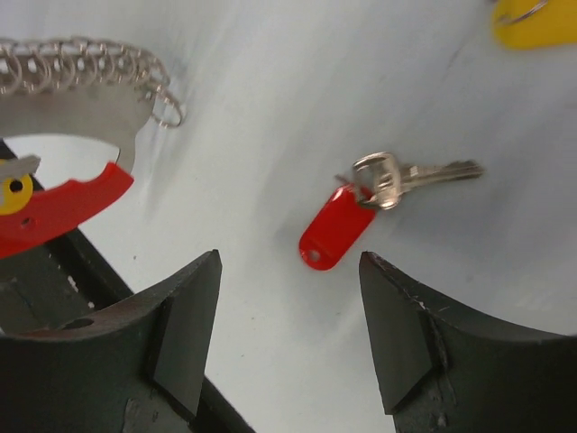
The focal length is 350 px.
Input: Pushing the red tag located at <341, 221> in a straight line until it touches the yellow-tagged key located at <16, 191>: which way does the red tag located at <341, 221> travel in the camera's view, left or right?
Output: left
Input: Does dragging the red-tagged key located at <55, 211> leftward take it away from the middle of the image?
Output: yes
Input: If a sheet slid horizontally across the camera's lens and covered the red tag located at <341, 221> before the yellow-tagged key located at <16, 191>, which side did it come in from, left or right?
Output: right
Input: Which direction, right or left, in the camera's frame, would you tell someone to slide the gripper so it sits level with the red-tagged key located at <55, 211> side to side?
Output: left
